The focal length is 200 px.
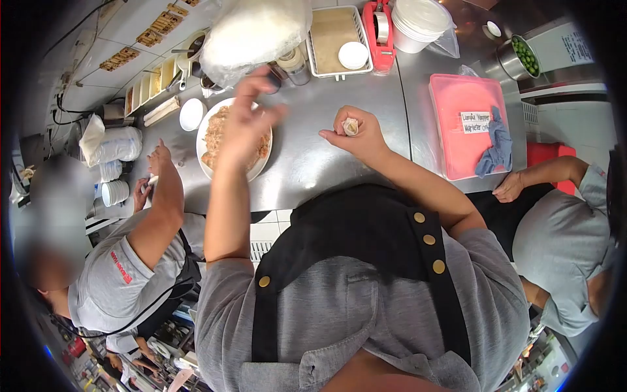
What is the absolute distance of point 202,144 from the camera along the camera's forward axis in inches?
19.56

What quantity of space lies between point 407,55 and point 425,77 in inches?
3.47

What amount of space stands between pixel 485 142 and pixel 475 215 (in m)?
0.330

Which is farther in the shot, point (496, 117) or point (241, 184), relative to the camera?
point (496, 117)

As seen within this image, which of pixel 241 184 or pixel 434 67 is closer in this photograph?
pixel 241 184

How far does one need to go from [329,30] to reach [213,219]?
0.574 meters

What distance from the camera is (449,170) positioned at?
1.500 ft

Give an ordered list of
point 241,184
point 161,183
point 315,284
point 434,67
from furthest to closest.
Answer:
point 434,67 > point 161,183 > point 241,184 > point 315,284

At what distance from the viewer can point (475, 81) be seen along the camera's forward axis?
0.386 metres

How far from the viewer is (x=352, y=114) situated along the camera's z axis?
0.296 m

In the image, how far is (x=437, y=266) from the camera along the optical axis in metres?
0.176

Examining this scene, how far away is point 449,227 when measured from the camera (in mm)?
298

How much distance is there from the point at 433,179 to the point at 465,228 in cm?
11.0

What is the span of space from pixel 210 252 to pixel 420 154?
1.852ft

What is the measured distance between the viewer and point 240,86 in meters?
0.230

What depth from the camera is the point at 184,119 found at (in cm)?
50.9

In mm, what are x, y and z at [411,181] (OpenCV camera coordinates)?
(161, -25, 318)

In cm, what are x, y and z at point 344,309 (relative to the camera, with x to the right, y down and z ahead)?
(2.5, 10.8, 16.9)

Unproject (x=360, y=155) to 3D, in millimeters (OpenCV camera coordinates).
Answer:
(73, -70, 333)

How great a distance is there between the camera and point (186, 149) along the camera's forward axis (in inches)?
23.16

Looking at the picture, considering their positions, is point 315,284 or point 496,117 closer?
point 315,284

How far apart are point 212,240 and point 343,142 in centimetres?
28.5

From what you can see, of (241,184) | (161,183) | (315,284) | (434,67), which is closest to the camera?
(315,284)
